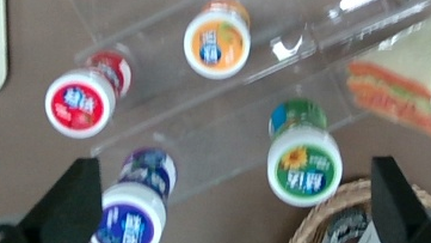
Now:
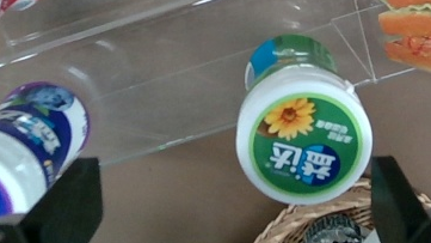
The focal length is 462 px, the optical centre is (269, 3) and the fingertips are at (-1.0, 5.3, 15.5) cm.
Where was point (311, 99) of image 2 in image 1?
[305, 145]
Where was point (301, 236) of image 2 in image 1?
[326, 226]
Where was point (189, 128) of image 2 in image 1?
[237, 165]
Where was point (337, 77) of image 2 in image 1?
[320, 129]
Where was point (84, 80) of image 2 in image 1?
[169, 143]
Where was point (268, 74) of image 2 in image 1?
[281, 132]
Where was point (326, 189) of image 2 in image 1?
[321, 194]
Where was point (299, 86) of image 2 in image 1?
[298, 139]
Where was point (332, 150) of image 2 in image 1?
[320, 171]
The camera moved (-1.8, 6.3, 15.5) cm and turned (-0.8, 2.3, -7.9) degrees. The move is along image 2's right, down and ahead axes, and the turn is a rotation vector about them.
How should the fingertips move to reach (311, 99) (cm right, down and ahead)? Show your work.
In image 1: (305, 145)
Lens distortion: small
Corrected for the turn = (305, 145) rotated by (0.8, -2.3, 7.9) degrees = (267, 140)
Disparity in x = 267 - 311 = -44 px
Pixels from centre = 267 - 269 = -2 px
Depth = (focal length × move right - pixels from centre × move ahead) / disparity = (462 × (-1.8) - (-2) × 15.5) / (-44) = (-831.6 - (-31)) / (-44) = -800.6 / (-44) = 18.2 cm
Right of the camera = (x - centre x) × depth / focal length = (311 - 269) × 18.2 / 462 = 1.7 cm
Down from the camera = (y - centre y) × depth / focal length = (99 - 3) × 18.2 / 462 = 3.8 cm
From the fingertips = (right, down, depth) - fingertips = (1.7, 3.8, 18.2) - (-1.0, 5.3, 15.5) = (2.7, -1.5, 2.7) cm
Would closing now pinch that exact spot? no
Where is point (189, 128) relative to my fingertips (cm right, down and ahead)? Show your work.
In image 1: (237, 165)
Lens distortion: small
Corrected for the turn = (237, 165) rotated by (0.8, -2.3, 7.9) degrees = (197, 151)
Disparity in y = 151 - 128 = 23 px
Pixels from centre = 151 - 3 = 148 px
Depth = (focal length × move down - pixels from centre × move ahead) / disparity = (462 × 6.3 - 148 × 15.5) / 23 = (2910.6 - 2294) / 23 = 616.6 / 23 = 26.8 cm
Right of the camera = (x - centre x) × depth / focal length = (189 - 269) × 26.8 / 462 = -4.6 cm
Down from the camera = (y - centre y) × depth / focal length = (128 - 3) × 26.8 / 462 = 7.3 cm
From the fingertips = (right, down, depth) - fingertips = (-4.6, 7.3, 26.8) - (-1.0, 5.3, 15.5) = (-3.6, 2.0, 11.3) cm
Would closing now pinch that exact spot? no
